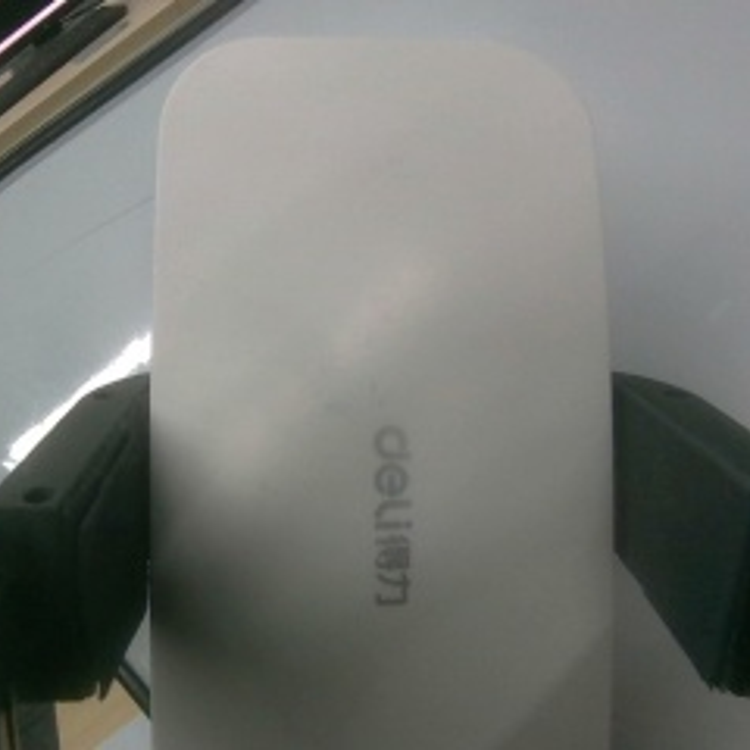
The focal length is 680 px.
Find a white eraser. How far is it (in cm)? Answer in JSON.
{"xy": [379, 389], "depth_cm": 8.5}
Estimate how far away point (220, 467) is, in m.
0.085
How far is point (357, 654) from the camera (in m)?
0.084
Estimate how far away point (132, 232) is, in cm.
11.9
